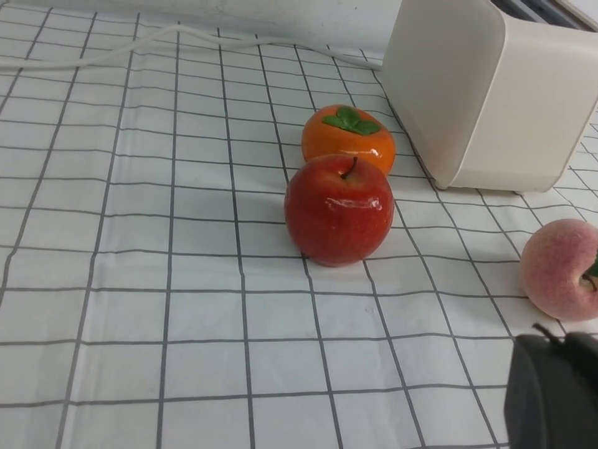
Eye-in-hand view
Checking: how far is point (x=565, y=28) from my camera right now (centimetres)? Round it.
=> About 44 centimetres
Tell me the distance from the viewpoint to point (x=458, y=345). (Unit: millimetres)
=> About 373 millimetres
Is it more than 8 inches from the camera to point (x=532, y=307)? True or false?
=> True
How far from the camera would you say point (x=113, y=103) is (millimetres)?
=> About 525 millimetres
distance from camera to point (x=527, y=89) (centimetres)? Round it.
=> About 45 centimetres
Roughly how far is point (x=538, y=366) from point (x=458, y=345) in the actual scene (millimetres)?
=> About 288 millimetres
